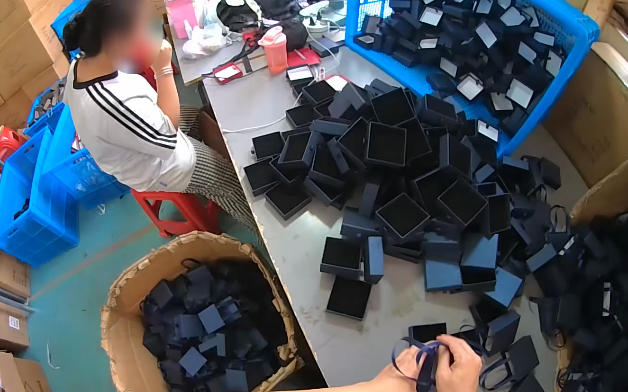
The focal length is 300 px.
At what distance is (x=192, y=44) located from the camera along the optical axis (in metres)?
1.105

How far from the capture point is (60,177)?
4.231 feet

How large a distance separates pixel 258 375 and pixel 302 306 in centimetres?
51.2

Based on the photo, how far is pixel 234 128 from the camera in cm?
90.1

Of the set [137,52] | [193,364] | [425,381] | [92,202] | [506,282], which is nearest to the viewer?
[425,381]

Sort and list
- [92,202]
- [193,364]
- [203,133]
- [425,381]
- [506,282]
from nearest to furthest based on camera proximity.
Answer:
[425,381] → [506,282] → [193,364] → [203,133] → [92,202]

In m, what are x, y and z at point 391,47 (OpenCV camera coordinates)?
(0.309, -0.606, 1.049)

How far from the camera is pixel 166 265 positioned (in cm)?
100.7

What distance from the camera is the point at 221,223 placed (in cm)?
146.2

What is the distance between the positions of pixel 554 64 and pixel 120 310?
1.864m

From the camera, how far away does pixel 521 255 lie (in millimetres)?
641

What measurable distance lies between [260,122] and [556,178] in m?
1.058

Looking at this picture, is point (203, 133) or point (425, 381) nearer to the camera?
point (425, 381)

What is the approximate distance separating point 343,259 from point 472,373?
0.378 metres

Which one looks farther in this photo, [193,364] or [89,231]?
[89,231]

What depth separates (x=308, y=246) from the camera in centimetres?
70.8

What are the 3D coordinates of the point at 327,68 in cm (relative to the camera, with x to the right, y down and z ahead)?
(5.4, -48.5, 104.0)

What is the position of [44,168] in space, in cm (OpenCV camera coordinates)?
(-162.8, -22.8, 121.8)

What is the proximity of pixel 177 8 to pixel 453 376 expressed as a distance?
1620 mm

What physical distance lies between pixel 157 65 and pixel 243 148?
1.258ft

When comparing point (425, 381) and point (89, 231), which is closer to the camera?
point (425, 381)

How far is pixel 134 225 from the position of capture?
1.476 meters

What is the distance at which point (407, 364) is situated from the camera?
0.388m
